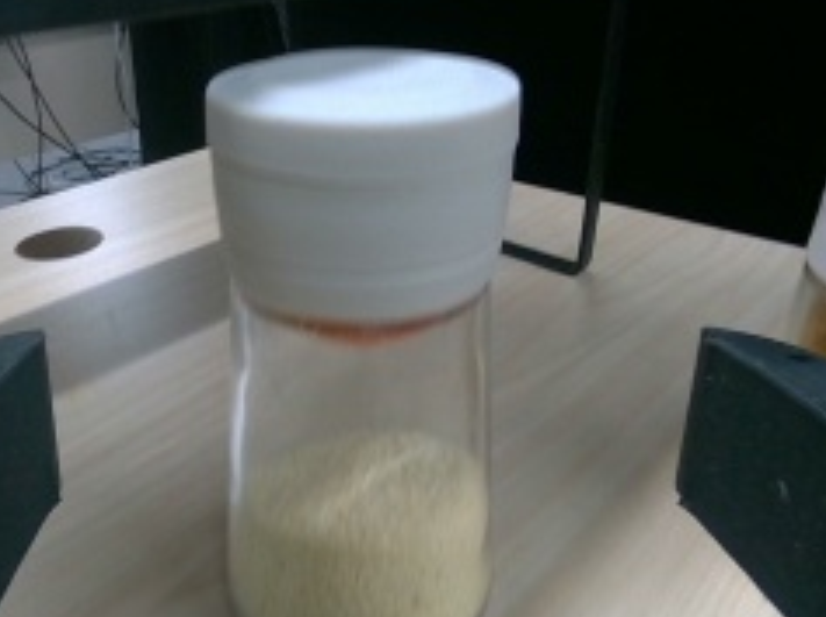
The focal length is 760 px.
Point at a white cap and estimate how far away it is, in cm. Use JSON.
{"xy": [360, 134], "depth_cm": 12.9}
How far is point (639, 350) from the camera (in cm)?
36.2
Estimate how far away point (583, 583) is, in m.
0.241
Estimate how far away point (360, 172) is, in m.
0.132
